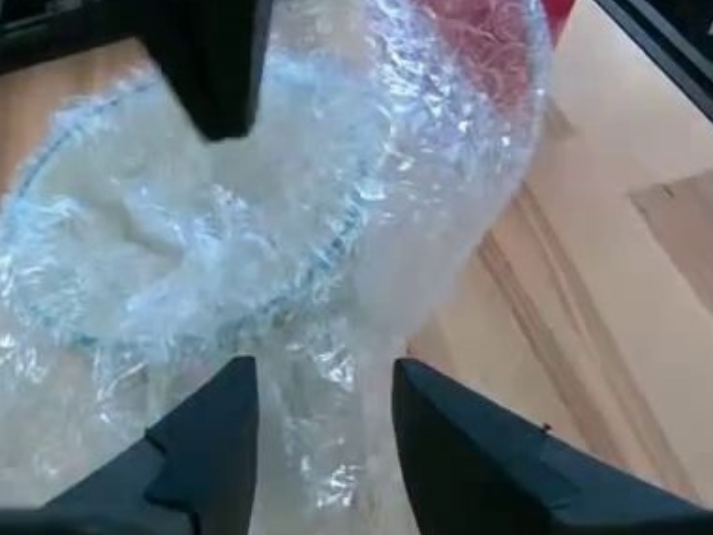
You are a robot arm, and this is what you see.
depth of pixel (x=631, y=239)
24.8 centimeters or so.
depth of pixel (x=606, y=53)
31.5 centimeters or so.
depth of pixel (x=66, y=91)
34.5 centimeters or so.
